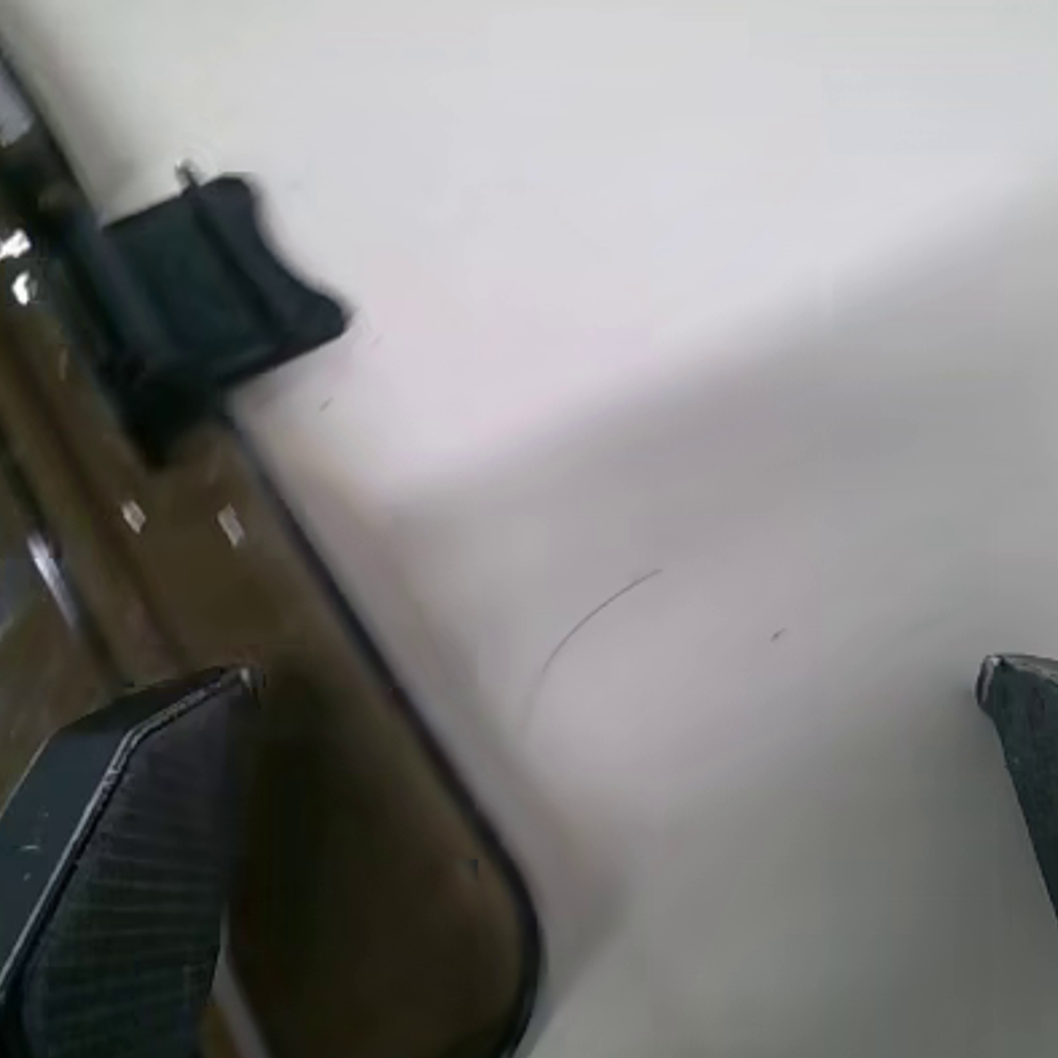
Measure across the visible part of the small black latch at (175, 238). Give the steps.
True span ≈ 2.9 cm
Edges: (62, 318), (251, 186)
Span in the image = sqrt((251 - 62)^2 + (318 - 186)^2) = 231 px
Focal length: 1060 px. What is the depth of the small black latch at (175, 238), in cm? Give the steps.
Depth = focal length * true span / span in the image = 1060 * 2.9 / 231 = 13.3 cm
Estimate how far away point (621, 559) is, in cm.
11.1
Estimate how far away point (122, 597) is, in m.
0.112
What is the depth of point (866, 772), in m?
0.100
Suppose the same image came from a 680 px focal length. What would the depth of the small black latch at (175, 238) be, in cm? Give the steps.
Depth = focal length * true span / span in the image = 680 * 2.9 / 231 = 8.5 cm
